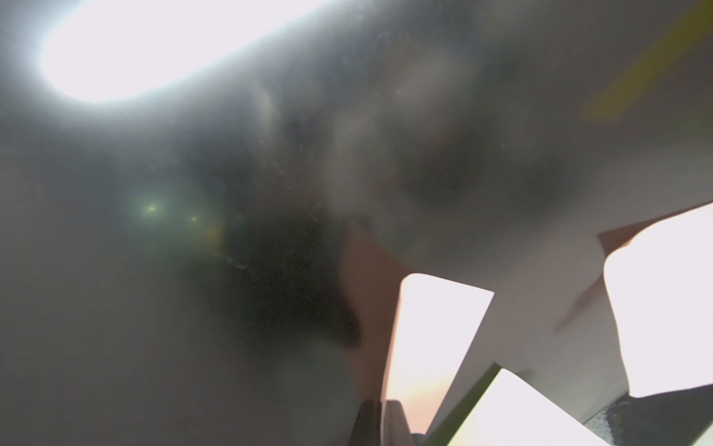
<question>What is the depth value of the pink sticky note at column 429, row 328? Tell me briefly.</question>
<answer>It's roughly 4.1 inches from the lens.</answer>
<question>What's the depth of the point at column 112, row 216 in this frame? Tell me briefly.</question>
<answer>Roughly 2.7 inches from the viewpoint.</answer>
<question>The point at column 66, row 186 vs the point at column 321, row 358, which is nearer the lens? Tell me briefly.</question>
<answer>Pretty sure it's the point at column 66, row 186.</answer>
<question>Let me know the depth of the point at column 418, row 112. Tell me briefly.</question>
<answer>The point at column 418, row 112 sits about 3.1 inches away.</answer>
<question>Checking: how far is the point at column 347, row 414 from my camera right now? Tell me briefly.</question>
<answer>About 4.4 inches.</answer>
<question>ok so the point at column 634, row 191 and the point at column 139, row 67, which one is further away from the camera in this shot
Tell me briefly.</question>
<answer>The point at column 634, row 191 sits farther back.</answer>
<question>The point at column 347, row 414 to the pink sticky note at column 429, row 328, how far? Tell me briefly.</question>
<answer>It comes to 1.9 inches.</answer>
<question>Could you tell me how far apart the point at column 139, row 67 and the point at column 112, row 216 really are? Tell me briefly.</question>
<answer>Best guess: 1.3 inches.</answer>
